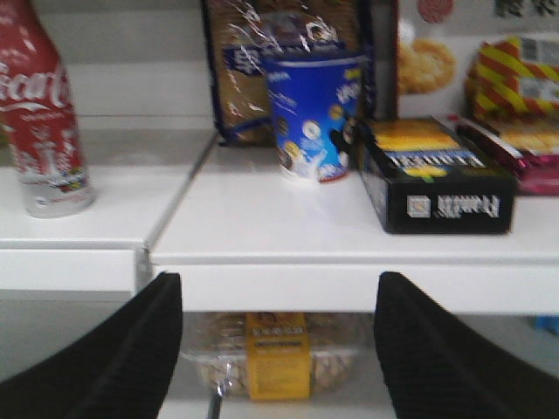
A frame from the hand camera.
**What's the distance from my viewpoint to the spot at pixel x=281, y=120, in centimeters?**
38.8 cm.

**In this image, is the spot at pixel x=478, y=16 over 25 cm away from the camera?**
Yes.

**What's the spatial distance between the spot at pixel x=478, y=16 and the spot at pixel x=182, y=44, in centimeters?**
36.9 cm.

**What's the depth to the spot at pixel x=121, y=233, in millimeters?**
318 mm.

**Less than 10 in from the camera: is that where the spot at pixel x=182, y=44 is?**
No.

